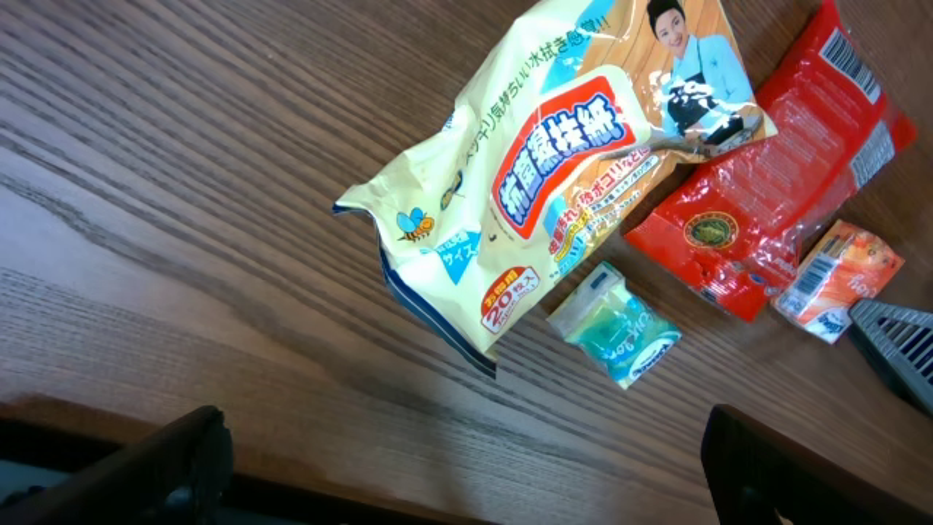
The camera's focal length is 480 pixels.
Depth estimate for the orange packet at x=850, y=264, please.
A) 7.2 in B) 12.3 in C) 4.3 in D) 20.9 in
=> B
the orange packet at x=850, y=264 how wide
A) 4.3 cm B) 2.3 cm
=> A
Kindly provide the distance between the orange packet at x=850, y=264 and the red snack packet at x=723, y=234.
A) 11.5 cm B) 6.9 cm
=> A
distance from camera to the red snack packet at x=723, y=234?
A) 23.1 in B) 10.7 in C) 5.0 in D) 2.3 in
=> B
